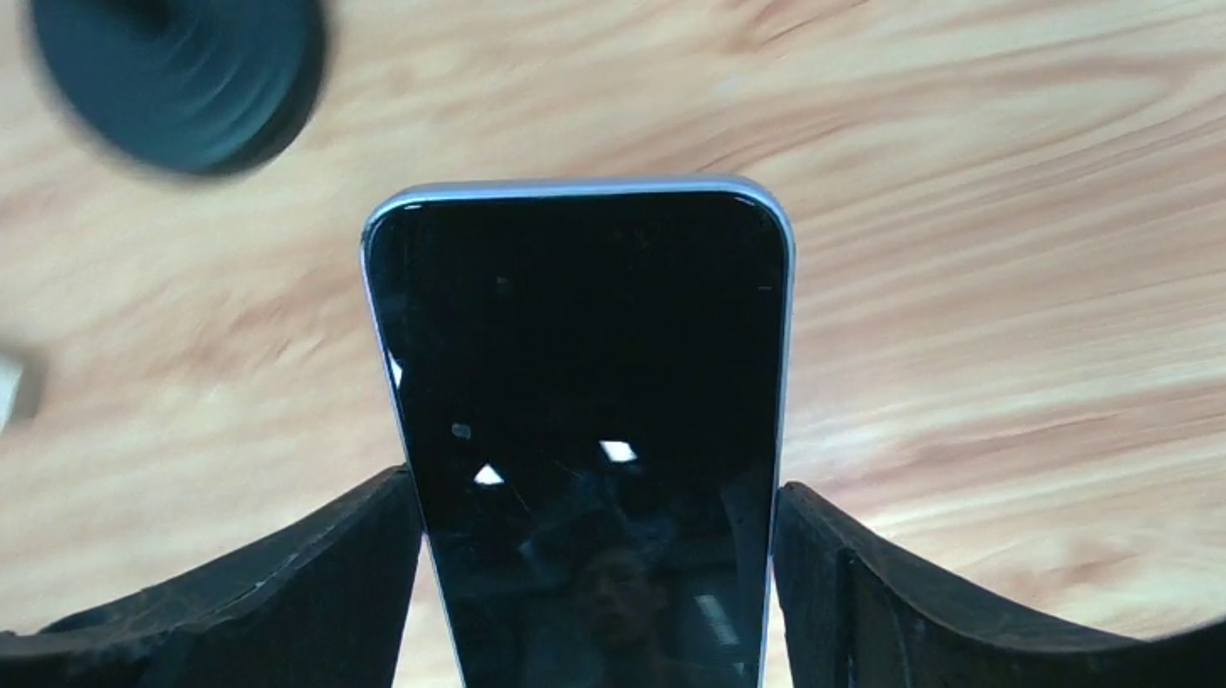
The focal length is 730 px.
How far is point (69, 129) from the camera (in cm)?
28.3
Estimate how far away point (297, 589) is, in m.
0.09
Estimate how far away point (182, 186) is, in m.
0.28
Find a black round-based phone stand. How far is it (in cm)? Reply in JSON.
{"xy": [188, 76], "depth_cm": 25.9}
